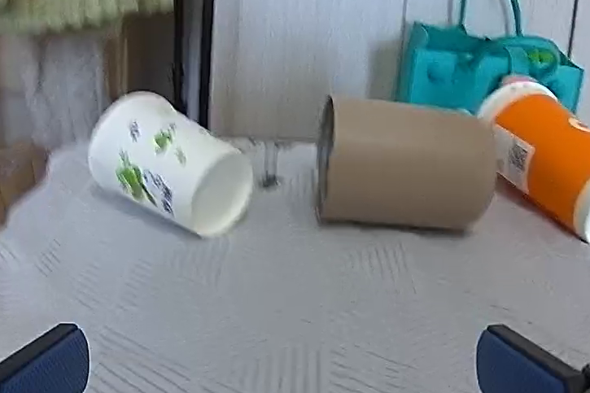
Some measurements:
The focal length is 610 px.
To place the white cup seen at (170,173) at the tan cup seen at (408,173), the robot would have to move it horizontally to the right in the image.
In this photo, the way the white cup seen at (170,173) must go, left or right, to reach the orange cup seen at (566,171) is right.
